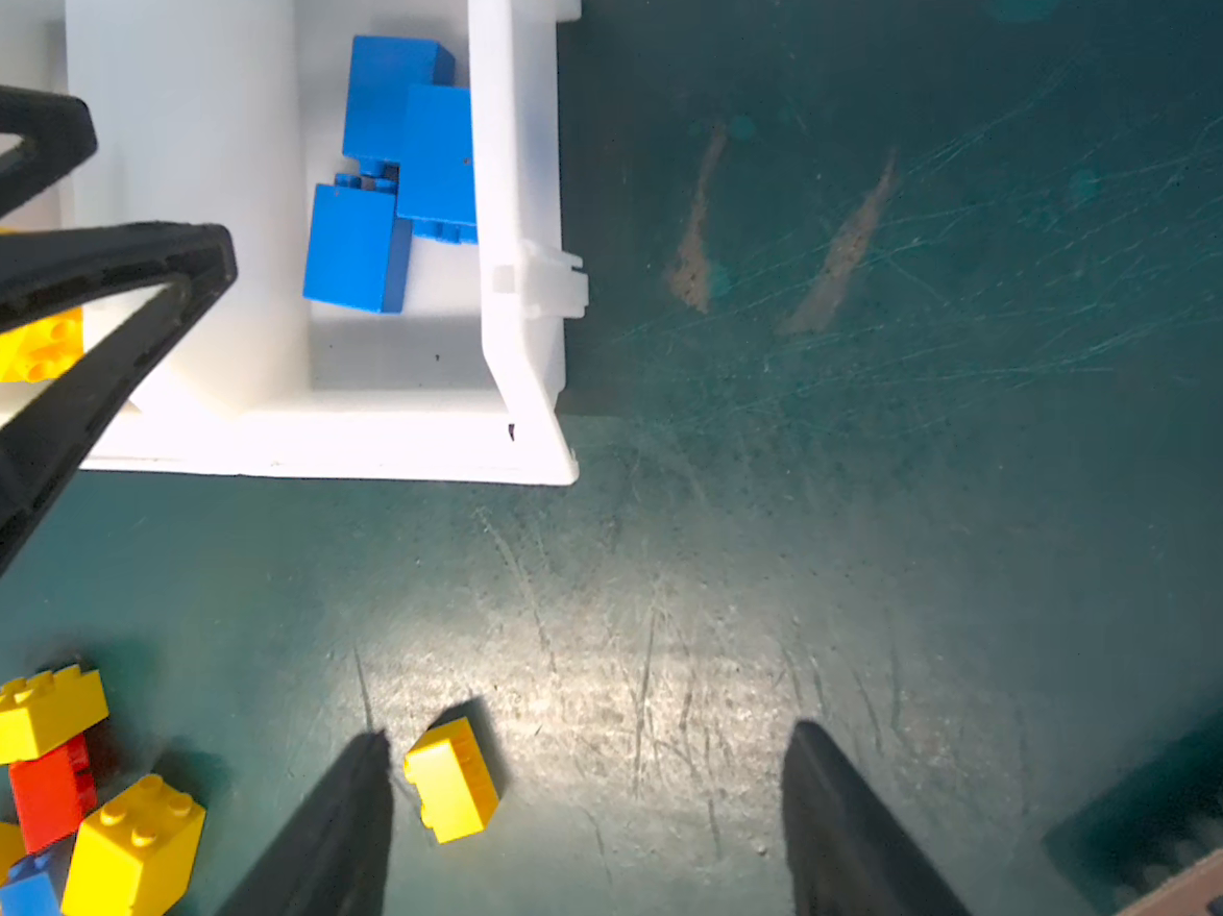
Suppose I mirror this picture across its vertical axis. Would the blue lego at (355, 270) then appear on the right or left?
Right
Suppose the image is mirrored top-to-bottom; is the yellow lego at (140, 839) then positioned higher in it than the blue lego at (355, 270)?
Yes
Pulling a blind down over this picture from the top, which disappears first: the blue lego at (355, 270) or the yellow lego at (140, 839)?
The blue lego
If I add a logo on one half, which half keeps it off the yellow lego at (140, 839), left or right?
Right
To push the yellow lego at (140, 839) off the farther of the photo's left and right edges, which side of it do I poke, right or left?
Left
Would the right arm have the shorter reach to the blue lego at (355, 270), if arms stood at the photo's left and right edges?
No
